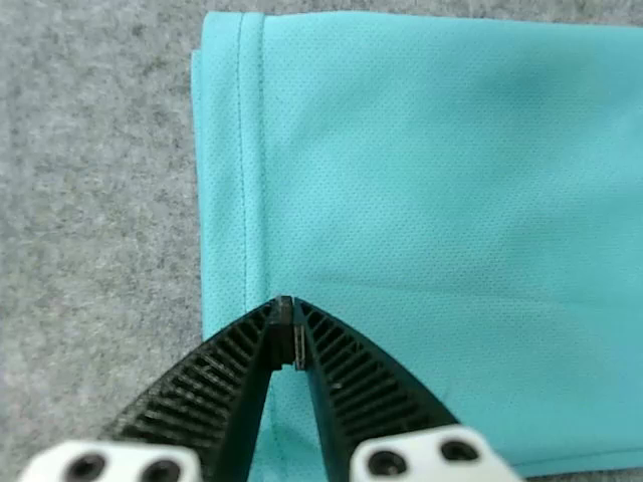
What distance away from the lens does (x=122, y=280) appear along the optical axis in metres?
0.151

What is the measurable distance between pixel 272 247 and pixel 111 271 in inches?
2.16

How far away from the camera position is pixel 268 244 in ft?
0.471

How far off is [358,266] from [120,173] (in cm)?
8.5

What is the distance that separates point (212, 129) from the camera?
0.475 feet

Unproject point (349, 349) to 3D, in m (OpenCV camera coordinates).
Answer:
(0.009, 0.026, 0.102)

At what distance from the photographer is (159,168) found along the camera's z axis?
0.154 m

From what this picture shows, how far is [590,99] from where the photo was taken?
0.149m

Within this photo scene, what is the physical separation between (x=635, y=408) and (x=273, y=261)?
122mm

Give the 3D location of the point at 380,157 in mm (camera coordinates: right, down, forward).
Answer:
(23, -25, 147)

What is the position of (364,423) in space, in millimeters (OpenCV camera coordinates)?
(10, 33, 81)

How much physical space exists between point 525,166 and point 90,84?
0.484ft

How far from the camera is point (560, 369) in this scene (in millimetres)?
144

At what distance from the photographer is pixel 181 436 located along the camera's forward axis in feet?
0.262

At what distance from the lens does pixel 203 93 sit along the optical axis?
14.6cm

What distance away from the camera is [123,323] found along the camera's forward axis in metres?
0.150

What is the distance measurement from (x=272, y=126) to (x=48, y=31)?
3.45 inches
